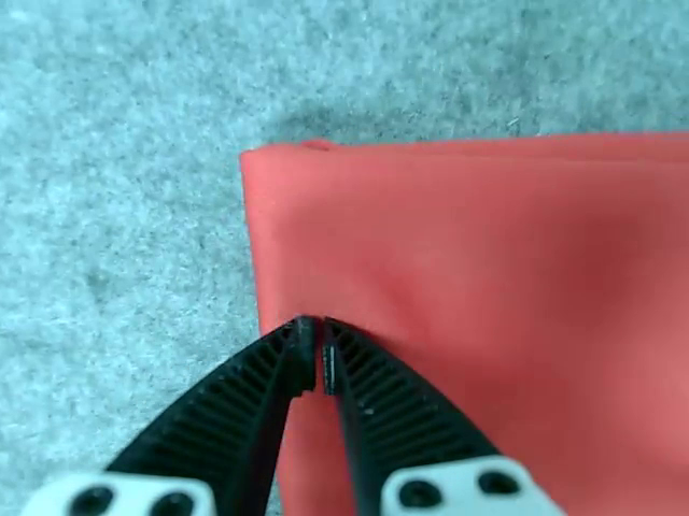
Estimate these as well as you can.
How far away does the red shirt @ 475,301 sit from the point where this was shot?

~13.0 cm.

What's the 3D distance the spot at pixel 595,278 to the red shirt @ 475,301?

~3.1 cm.

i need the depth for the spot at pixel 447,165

~11.8 cm.

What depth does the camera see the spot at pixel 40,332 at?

~13.6 cm.

